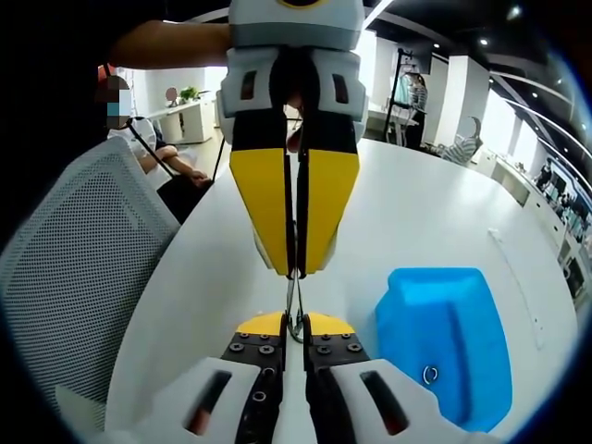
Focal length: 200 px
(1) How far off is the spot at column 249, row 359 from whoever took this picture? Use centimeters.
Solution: Depth: 6.1 centimeters.
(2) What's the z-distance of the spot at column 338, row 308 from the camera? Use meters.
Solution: Depth: 0.166 meters.
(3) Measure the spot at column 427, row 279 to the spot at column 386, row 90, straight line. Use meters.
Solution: About 4.146 meters, straight-line.
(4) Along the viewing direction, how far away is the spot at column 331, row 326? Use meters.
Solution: About 0.090 meters from the camera.
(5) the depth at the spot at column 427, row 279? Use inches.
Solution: The camera is 5.5 inches from the spot at column 427, row 279.
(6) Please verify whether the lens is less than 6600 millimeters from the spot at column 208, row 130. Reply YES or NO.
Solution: YES.
